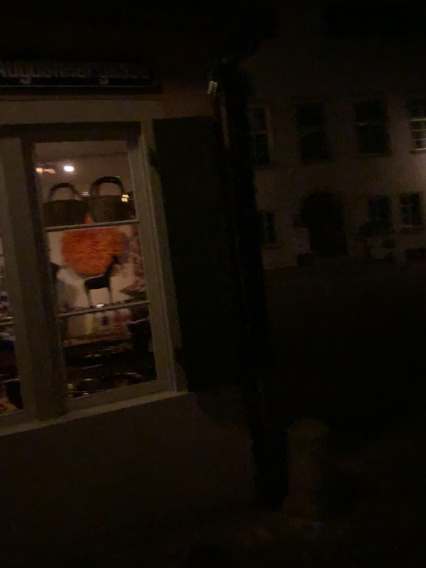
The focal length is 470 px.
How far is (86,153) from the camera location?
12.9 feet

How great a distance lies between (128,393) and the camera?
273 cm

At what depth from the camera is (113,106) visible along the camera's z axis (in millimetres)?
2578

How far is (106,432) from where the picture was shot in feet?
8.41

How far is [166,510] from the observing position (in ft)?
8.82

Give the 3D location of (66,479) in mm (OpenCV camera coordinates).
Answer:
(-765, 1060, 2492)

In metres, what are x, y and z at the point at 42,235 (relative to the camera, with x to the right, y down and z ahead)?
(-0.90, -0.23, 2.50)

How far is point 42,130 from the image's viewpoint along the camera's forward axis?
2486 millimetres

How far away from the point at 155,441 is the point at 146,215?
50.0 inches

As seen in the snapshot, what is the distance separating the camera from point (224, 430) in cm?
277

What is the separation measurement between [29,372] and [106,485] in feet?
2.43

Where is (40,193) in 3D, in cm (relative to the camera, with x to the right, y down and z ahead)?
(-91, -45, 250)

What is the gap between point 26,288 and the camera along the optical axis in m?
2.50

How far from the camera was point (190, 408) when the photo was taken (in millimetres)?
2713
